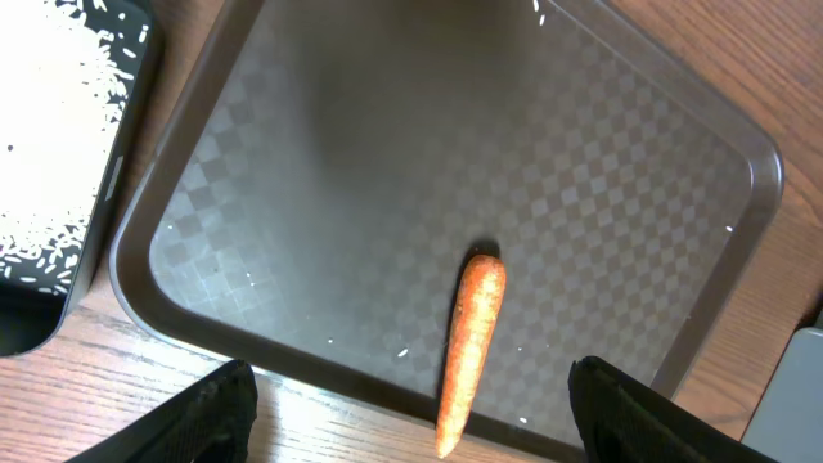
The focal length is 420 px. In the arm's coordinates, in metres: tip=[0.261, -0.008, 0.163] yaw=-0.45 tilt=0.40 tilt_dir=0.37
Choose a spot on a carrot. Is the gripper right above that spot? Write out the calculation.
Carrot: at (472, 319)
Spot straight below the gripper: (335, 241)
Offset right in the picture ≈ 0.083 m
Offset up in the picture ≈ -0.050 m
Picture right, in the arm's axes = (cos(yaw), sin(yaw)) = (cos(-0.45), sin(-0.45)) = (0.900, -0.435)
Picture up, in the arm's axes = (-sin(yaw), cos(yaw)) = (0.435, 0.900)
Move = offset right × picture right + offset up × picture up = 0.083 × (0.900, -0.435) + (-0.050) × (0.435, 0.900) = (0.053, -0.081) m
Target = tip + move = (0.261, -0.008) + (0.053, -0.081) = (0.314, -0.089) m
Length of the move = √(0.053² + (-0.081)²) = 0.097 m
Lined up (within 0.02 m)? 0.097 ≥ 0.02, so no
